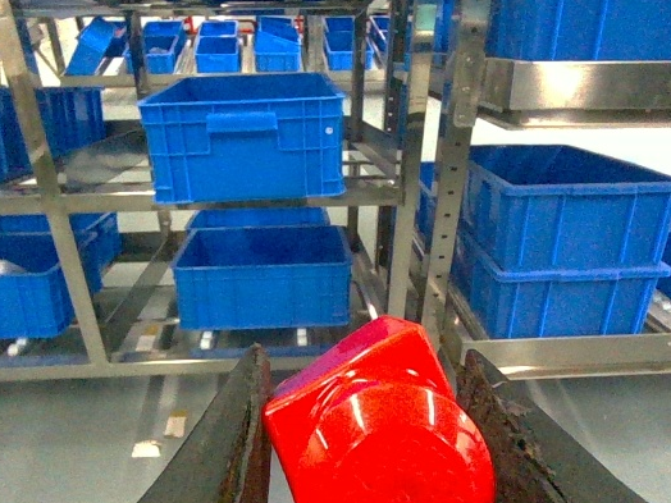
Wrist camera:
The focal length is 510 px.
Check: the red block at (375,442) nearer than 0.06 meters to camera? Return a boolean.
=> False
